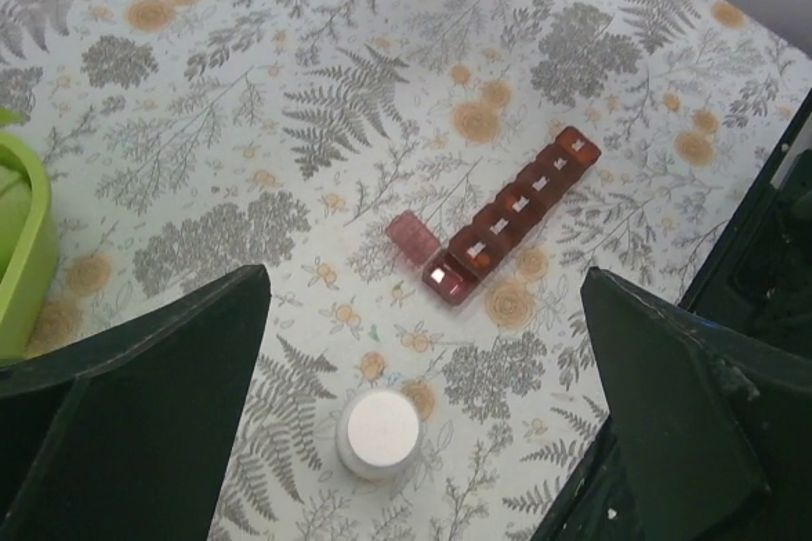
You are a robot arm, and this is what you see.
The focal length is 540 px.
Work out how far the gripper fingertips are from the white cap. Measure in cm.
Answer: 17.0
